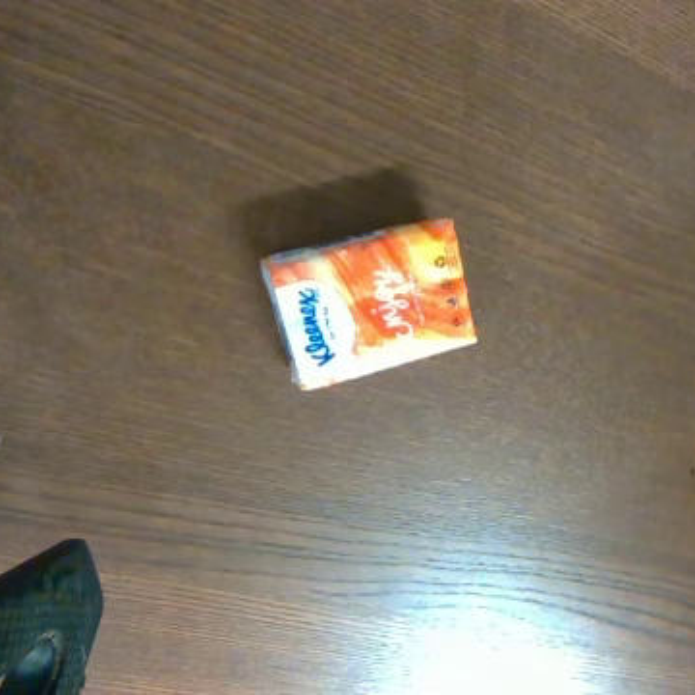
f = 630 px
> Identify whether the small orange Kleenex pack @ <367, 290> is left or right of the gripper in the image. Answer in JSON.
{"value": "left"}
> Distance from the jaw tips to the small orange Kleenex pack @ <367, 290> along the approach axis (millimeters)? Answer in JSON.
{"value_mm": 155}
